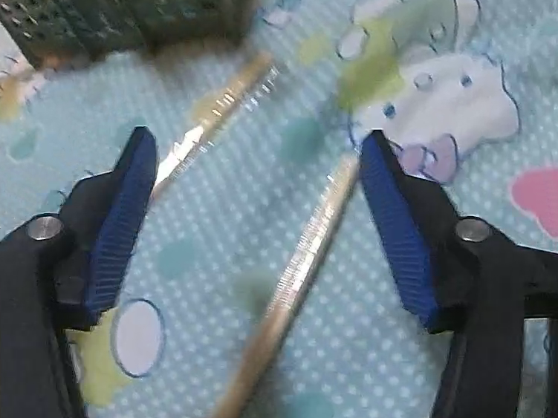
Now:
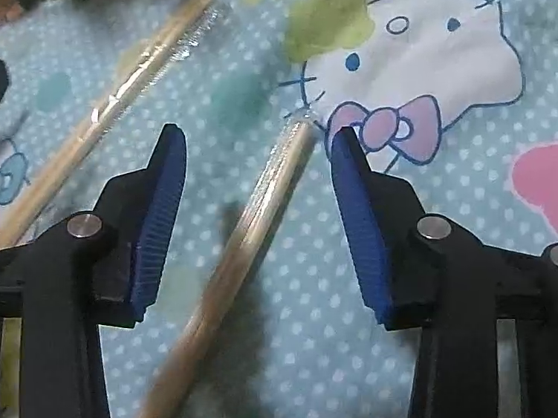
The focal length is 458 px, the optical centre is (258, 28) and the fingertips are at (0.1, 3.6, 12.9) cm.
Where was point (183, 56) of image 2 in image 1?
[251, 106]
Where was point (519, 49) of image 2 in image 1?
[517, 98]
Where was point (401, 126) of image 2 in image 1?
[428, 157]
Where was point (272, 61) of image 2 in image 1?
[327, 109]
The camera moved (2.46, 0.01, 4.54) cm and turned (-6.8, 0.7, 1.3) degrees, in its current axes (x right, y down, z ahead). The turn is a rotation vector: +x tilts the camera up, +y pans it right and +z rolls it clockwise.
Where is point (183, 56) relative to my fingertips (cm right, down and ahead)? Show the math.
Match in image 1: (251, 106)
Lens distortion: small
With the camera's turn undone = (251, 106) rotated by (6.8, -0.7, -1.3) degrees = (247, 51)
Shift in x = 247 − 183 = 64 px
Pixels from centre = 247 − 258 = -11 px
Depth = (focal length × move right − pixels from centre × move ahead) / shift = (458 × 2.46 − (-11) × 4.54) / 64 = (1126.68 − (-49.94)) / 64 = 1176.62 / 64 = 18.4 cm
Right of the camera = (x − centre x) × depth / focal length = (183 − 258) × 18.4 / 458 = -3.0 cm
Down from the camera = (y − centre y) × depth / focal length = (56 − 28) × 18.4 / 458 = 1.1 cm
Offset = (right, down, depth) − fingertips = (-3.0, 1.1, 18.4) − (0.1, 3.6, 12.9) = (-3.1, -2.5, 5.5) cm
Between the fingers? no
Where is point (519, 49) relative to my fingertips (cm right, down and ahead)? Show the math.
Match in image 1: (517, 98)
Lens distortion: too large to triangulate
Depth by eye ≈ 14.0 cm
Right of the camera ≈ 9.0 cm
Down from the camera ≈ 0.7 cm
Offset = (right, down, depth) − fingertips = (9.0, 0.7, 14.0) − (0.1, 3.6, 12.9) = (8.9, -2.9, 1.1) cm
Between the fingers? no
